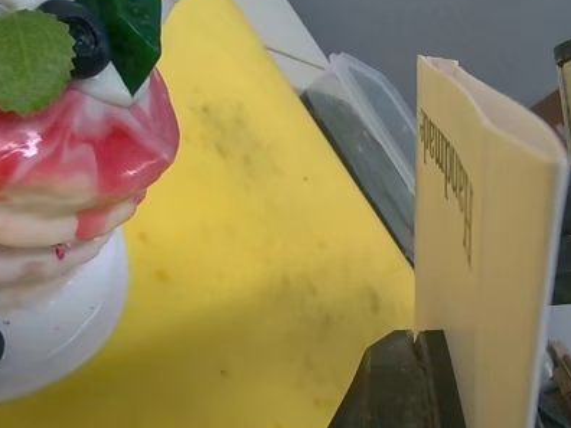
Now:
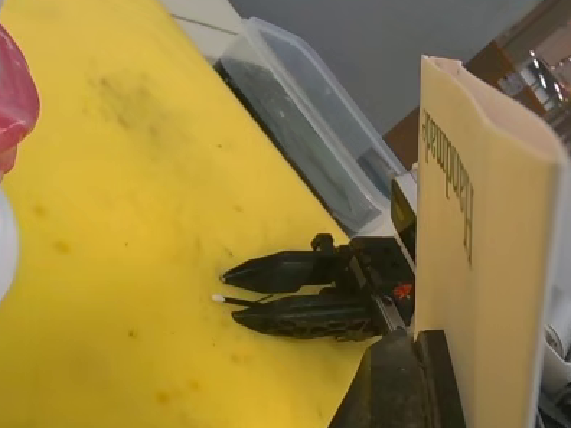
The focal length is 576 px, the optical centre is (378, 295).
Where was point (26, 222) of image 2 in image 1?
[133, 249]
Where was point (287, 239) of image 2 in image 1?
[365, 279]
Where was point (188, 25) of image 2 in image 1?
[273, 55]
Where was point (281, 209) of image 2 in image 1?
[358, 246]
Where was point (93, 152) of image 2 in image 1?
[193, 179]
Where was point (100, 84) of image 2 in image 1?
[201, 111]
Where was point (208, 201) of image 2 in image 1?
[294, 234]
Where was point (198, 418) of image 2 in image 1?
out of view
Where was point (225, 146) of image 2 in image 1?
[309, 178]
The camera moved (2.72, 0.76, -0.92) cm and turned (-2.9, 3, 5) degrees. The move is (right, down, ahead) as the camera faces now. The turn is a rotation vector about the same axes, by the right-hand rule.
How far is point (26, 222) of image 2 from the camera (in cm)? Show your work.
Match in image 1: (133, 249)
Lens distortion: small
Without the rotation = (133, 249) rotated by (2.9, -3, -5) degrees = (91, 242)
Parallax in x = 91 − 26 = 65 px
Pixels from centre = 91 − 378 = -287 px
Depth = (focal length × move right − pixels from centre × move ahead) ÷ parallax = (576 × 2.72 − (-287) × (-0.92)) ÷ 65 = (1566.72 − 264.04) ÷ 65 = 1302.68 ÷ 65 = 20.0 cm
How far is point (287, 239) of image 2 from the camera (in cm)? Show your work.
Match in image 1: (365, 279)
Lens distortion: small
Without the rotation = (365, 279) rotated by (2.9, -3, -5) degrees = (332, 252)
Parallax in x = 332 − 287 = 45 px
Pixels from centre = 332 − 378 = -46 px
Depth = (focal length × move right − pixels from centre × move ahead) ÷ parallax = (576 × 2.72 − (-46) × (-0.92)) ÷ 45 = (1566.72 − 42.32) ÷ 45 = 1524.4 ÷ 45 = 33.9 cm
